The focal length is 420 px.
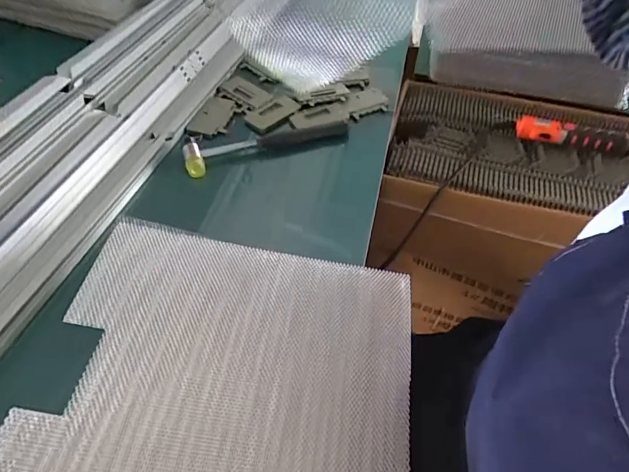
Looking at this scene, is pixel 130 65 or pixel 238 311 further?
pixel 130 65

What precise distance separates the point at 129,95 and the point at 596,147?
27.86 inches

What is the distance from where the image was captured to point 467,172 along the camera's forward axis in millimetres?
623

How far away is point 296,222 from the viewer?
3.336 ft

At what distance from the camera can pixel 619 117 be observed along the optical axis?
703 mm

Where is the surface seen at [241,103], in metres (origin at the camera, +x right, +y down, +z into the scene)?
(-0.113, -0.206, 0.660)

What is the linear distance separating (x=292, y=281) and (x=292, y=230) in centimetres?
55.2

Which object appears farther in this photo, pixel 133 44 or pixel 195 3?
pixel 195 3

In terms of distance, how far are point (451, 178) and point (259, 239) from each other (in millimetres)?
555

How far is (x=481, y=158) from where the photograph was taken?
2.145 ft

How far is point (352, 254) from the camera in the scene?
1071 mm

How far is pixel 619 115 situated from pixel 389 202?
1.471ft

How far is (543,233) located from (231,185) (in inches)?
24.48

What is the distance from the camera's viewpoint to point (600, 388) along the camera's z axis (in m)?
0.19

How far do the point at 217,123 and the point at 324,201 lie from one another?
15.50 inches

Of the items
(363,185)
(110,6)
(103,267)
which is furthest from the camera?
(363,185)

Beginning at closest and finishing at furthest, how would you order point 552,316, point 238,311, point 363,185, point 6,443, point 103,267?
point 552,316 → point 6,443 → point 103,267 → point 238,311 → point 363,185

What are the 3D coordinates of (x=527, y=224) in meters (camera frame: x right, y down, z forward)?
(0.306, -0.017, 0.593)

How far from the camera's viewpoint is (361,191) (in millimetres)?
953

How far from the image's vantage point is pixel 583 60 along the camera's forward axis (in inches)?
25.73

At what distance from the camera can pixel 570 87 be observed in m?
0.70

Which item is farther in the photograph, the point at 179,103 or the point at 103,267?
the point at 179,103

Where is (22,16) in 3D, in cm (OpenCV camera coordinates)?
(-50.8, -38.5, 75.8)
